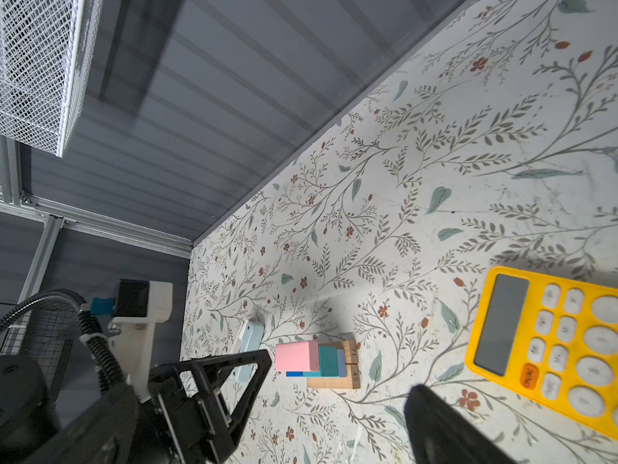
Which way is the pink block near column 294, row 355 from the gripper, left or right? right
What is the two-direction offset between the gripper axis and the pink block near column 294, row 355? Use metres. 0.029 metres to the right, then 0.165 metres down
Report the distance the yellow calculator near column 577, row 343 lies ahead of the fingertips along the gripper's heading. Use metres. 0.075 metres
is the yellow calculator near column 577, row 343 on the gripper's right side yes
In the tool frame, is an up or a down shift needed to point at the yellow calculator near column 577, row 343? down
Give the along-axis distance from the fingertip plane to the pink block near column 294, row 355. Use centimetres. 16.6 centimetres
